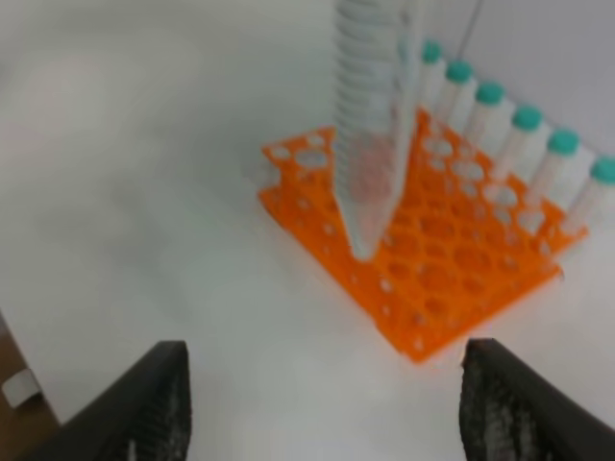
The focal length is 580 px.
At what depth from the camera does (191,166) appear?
512mm

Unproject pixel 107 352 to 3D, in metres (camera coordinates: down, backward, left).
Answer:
(0.078, -0.377, 0.129)

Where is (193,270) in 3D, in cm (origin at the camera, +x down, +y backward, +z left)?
(2.9, -43.4, 8.6)

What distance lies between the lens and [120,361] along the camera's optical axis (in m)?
0.37

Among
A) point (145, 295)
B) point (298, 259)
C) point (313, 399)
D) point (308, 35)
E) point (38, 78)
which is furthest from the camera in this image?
point (308, 35)

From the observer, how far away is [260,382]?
37.6cm

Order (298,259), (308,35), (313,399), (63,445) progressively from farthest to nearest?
(308,35) → (298,259) → (313,399) → (63,445)

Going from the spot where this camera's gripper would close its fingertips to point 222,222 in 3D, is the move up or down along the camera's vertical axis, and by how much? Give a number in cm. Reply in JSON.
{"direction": "up", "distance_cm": 3.7}

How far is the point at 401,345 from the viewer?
407mm

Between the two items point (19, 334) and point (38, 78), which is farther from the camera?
point (38, 78)

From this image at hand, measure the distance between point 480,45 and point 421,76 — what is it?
0.758 feet

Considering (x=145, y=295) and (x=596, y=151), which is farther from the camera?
(x=596, y=151)

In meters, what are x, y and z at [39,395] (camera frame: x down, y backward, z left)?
(0.098, -0.352, 0.161)

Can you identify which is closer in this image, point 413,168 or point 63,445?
point 63,445

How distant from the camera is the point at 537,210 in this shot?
456 mm

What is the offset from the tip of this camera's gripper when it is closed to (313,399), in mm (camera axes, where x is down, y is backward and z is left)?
(77, -253, 0)

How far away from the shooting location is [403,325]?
0.40 m

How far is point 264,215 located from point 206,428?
187 millimetres

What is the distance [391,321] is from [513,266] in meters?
0.09

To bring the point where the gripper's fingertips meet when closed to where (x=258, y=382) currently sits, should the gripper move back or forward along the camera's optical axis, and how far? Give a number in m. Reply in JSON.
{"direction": "forward", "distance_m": 0.256}

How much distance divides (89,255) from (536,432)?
1.290ft

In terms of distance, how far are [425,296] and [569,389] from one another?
12.7 cm

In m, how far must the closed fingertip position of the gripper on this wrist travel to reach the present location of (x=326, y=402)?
0.26

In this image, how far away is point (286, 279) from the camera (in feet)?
1.44

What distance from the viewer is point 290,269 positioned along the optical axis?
44.7 cm

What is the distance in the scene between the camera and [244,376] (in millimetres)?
378

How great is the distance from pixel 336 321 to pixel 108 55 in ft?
1.27
